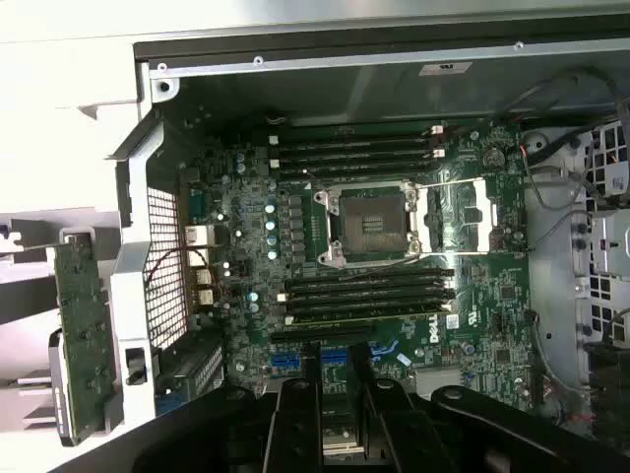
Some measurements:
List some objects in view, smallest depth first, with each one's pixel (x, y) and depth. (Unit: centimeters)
- green expansion card: [82, 360]; 30.3 cm
- green computer motherboard: [406, 239]; 35.1 cm

